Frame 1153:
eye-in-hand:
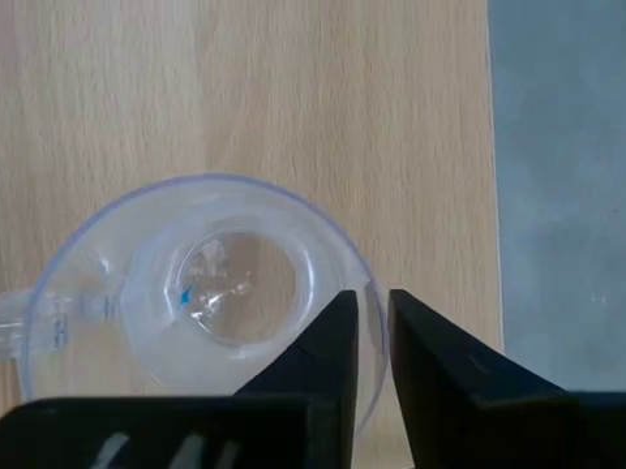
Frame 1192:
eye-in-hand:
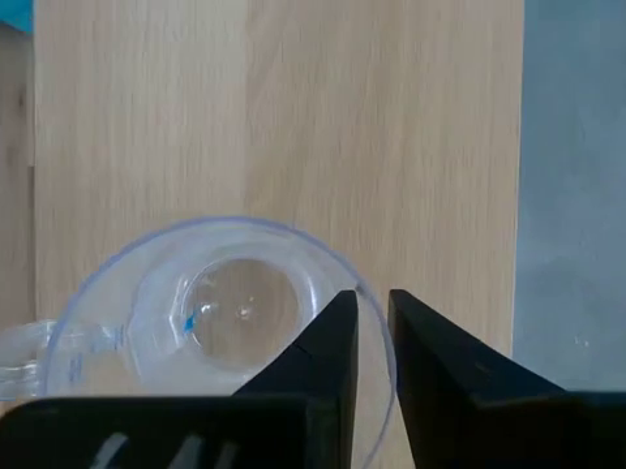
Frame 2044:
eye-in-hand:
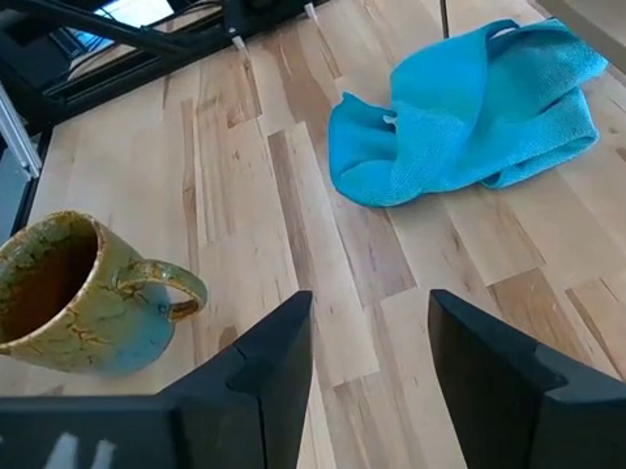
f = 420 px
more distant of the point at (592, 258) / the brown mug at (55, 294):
The brown mug at (55, 294)
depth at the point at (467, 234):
31.8 cm
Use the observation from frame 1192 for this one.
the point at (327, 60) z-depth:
17.2 cm
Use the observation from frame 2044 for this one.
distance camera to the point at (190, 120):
53.9 cm
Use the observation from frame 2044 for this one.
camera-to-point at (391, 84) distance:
40.4 cm
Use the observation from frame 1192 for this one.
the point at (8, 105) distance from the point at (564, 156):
121.7 cm
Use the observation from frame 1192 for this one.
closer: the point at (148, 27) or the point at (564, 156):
The point at (148, 27)
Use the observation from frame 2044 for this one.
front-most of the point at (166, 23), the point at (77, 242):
The point at (77, 242)
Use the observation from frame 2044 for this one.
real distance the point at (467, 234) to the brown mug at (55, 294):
32.1 cm
